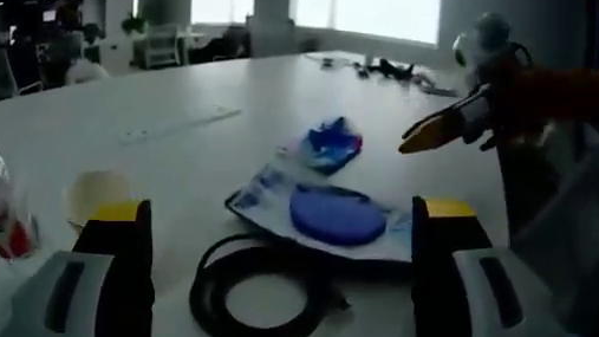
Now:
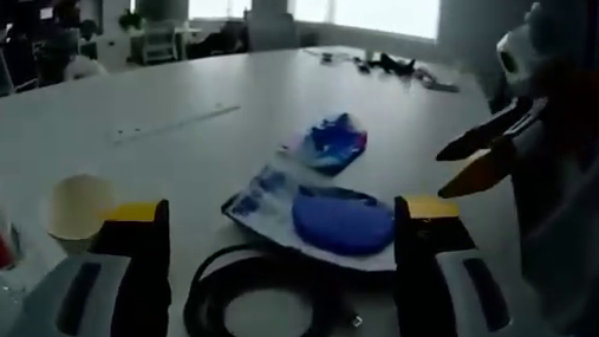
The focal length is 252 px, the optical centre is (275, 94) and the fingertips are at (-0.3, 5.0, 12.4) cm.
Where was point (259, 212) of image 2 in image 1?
[259, 206]
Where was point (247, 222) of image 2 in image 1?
[248, 215]
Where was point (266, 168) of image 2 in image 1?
[266, 167]
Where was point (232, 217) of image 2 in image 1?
[235, 211]
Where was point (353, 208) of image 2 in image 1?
[347, 204]
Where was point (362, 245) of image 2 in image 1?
[352, 237]
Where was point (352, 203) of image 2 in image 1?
[346, 200]
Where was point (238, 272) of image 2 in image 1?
[239, 260]
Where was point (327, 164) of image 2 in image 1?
[324, 165]
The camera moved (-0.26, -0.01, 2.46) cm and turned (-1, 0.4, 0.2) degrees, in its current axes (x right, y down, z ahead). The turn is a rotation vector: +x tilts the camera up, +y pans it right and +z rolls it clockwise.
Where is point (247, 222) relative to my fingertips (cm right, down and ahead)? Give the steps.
In image 1: (248, 215)
Lens distortion: too large to triangulate
Depth ≈ 20.6 cm
Right of the camera ≈ -2.5 cm
Down from the camera ≈ 11.6 cm
From the fingertips = (right, down, depth) - fingertips = (-2.5, 11.6, 20.6) - (-0.3, 5.0, 12.4) = (-2.2, 6.6, 8.2) cm
Between the fingers? no
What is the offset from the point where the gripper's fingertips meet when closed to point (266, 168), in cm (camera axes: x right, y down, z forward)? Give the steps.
In image 1: (266, 167)
Lens distortion: small
Corrected for the turn = (266, 167) rotated by (1, -0.4, -0.2) degrees = (265, 162)
Disparity in y = 162 - 168 = -6 px, too small to triangulate
Depth ≈ 29.1 cm
Right of the camera ≈ -1.0 cm
Down from the camera ≈ 8.8 cm
From the fingertips = (right, down, depth) - fingertips = (-1.0, 8.8, 29.1) - (-0.3, 5.0, 12.4) = (-0.7, 3.8, 16.7) cm
Between the fingers? no
